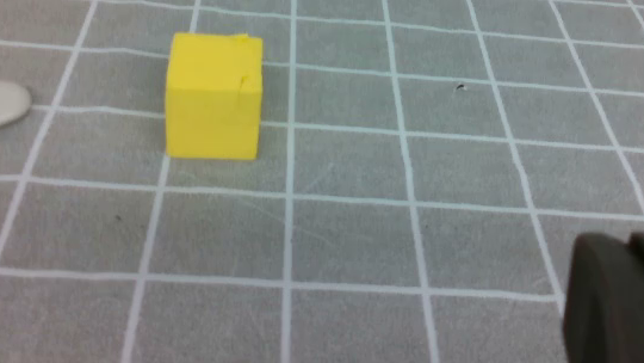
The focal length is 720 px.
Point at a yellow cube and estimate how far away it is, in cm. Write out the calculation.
Pixel: (214, 87)
Endpoints: (212, 157), (215, 35)
Apparent size = √((215 - 212)² + (157 - 35)²) = 122 px
Real size ≈ 4.7 cm
Distance from the camera = focal length × real size / apparent size = 720 × 4.7 / 122 = 27.7 cm
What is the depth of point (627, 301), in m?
0.093
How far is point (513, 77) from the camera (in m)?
0.351
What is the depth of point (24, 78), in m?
0.302
